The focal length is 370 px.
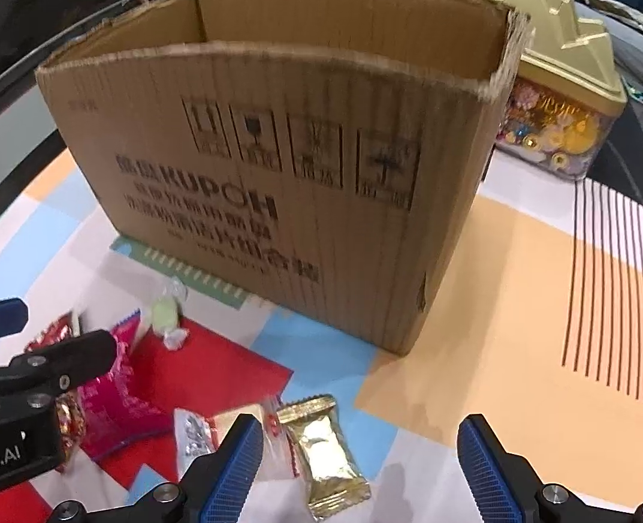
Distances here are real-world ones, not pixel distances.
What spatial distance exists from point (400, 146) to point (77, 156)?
20.6 cm

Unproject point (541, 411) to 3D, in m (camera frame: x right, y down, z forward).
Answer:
(0.120, 0.079, 0.163)

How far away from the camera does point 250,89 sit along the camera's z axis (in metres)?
0.097

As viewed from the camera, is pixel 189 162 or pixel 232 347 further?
pixel 232 347

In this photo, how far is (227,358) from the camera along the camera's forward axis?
0.641 ft

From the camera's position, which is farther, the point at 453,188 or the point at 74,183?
the point at 74,183

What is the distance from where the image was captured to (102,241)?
0.263 m

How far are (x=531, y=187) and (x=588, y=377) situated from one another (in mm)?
171

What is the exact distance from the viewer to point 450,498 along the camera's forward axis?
142mm

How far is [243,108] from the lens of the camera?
104mm

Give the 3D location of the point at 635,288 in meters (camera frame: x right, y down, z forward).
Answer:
(0.241, 0.010, 0.210)

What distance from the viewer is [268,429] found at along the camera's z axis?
0.163 m

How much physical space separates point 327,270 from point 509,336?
0.396 ft

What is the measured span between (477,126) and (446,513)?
0.163 metres

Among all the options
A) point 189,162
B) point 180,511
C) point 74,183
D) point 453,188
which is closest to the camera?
point 180,511

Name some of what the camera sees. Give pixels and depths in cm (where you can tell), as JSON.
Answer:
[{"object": "clear-wrapped pale snack", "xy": [249, 410]}, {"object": "gold crown-shaped tin", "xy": [559, 87], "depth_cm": 22.6}, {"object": "gold snack packet", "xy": [325, 459], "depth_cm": 15.2}]

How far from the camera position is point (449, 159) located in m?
0.085

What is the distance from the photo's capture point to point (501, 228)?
24.6cm
